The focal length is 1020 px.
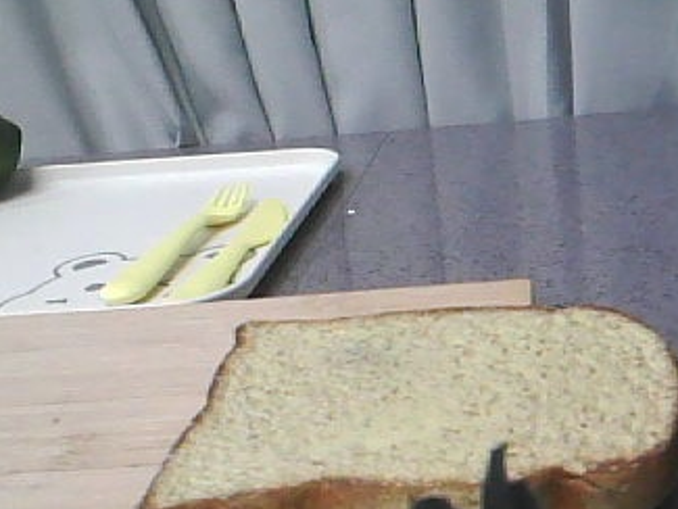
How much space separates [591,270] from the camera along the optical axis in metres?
0.456

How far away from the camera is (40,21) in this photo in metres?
0.805

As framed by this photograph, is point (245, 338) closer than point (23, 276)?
Yes

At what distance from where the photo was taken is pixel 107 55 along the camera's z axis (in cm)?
79.4

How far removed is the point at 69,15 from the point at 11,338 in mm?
424

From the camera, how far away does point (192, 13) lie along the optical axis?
0.768m

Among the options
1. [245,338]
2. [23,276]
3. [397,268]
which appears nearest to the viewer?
[245,338]

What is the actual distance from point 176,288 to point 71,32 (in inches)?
14.94

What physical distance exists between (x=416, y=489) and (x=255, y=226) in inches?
13.23

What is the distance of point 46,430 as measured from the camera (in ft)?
1.140

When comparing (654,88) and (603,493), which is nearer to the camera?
(603,493)

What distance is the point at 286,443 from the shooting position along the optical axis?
0.280m

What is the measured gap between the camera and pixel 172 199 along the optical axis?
656 mm

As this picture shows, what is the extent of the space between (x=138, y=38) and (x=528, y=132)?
0.954ft

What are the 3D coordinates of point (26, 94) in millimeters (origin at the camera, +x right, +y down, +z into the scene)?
(-234, -120, 819)

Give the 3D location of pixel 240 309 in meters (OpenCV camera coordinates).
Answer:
(-0.040, 0.023, 0.425)

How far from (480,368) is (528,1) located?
1.600 feet

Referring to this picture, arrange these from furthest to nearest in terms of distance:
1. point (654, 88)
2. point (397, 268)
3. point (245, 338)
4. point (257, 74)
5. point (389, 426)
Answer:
point (257, 74) → point (654, 88) → point (397, 268) → point (245, 338) → point (389, 426)

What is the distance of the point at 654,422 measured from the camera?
0.258 m

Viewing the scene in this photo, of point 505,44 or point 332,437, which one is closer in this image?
point 332,437

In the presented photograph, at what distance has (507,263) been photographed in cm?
48.0

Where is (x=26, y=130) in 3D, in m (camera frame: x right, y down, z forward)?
(-0.237, -0.094, 0.828)

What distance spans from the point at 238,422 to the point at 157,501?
0.133 feet
